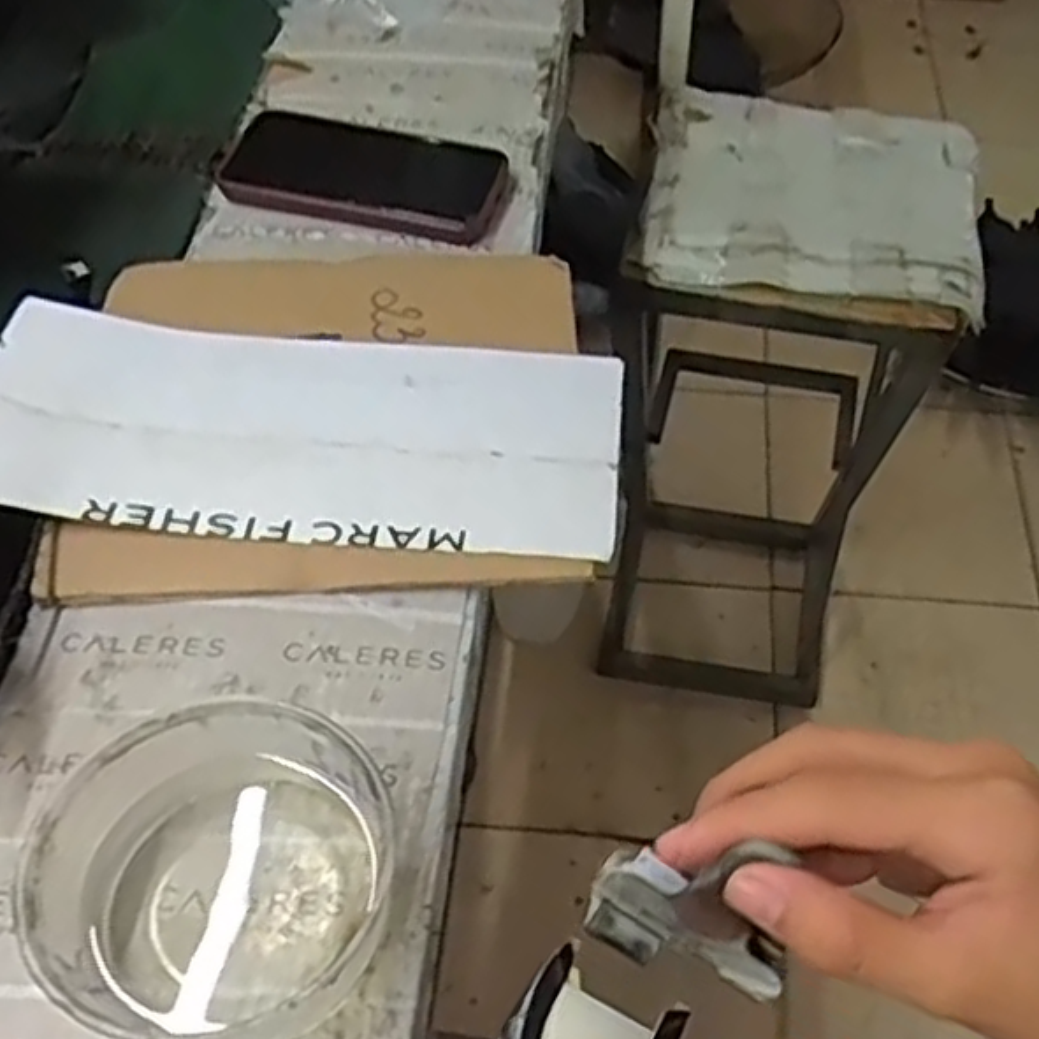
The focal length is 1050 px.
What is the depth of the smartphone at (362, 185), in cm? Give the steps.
Opposite edges: (228, 152), (502, 204)
Physical span across the view ≈ 16.5 cm
Span in the image = √((502 - 228)² + (204 - 152)²) = 279 px
Depth = focal length · physical span / span in the image = 1050 · 16.5 / 279 = 62.1 cm
